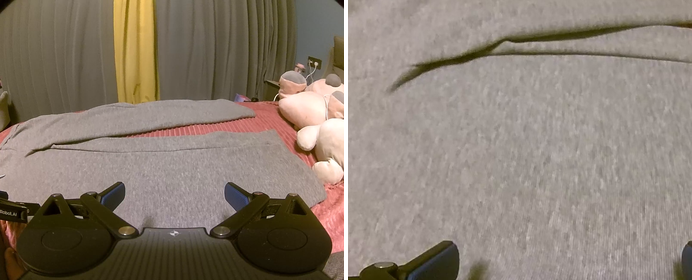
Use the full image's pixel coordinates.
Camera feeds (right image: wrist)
| the spot at (501, 41) / the grey sweatpants at (568, 140) distance (mm) | 122 |
| depth order the grey sweatpants at (568, 140) vs the spot at (489, 80) - farther | spot at (489, 80) |
| the spot at (639, 167) vs the spot at (501, 41) closest | spot at (639, 167) |
| distance the spot at (434, 138) to the spot at (539, 143) (mm) | 76 |
| lens-to-spot at (434, 138) distance (mm) | 247 |
| measured depth of the spot at (505, 120) (mm) | 251 |
| 3D dist the spot at (654, 9) to the spot at (505, 120) (mm) | 204 |
| greater camera distance (the spot at (539, 143), the spot at (654, 9)) | spot at (654, 9) |
